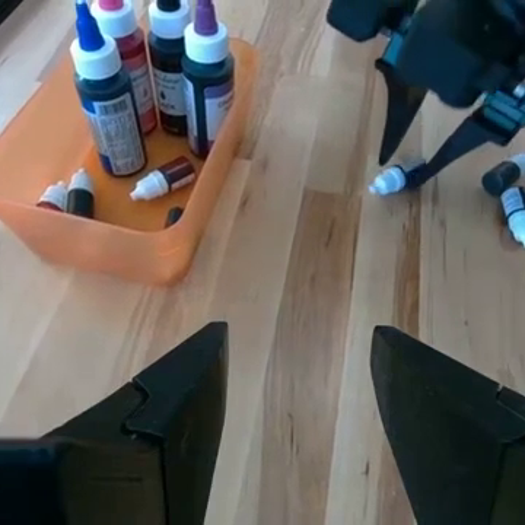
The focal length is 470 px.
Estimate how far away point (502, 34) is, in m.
0.230
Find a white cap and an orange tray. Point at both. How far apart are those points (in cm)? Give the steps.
White cap: pixel (98, 64), depth ≈ 28.1 cm
Orange tray: pixel (124, 245), depth ≈ 26.5 cm
Offset across the image ≈ 11.1 cm
Depth offset = 28.1 − 26.5 = 1.6 cm
Distance = √(offset across the image² + depth offset²) = √(11.1² + 1.6²) = 11.2 cm
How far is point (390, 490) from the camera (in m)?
0.245
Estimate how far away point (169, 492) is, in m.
0.060
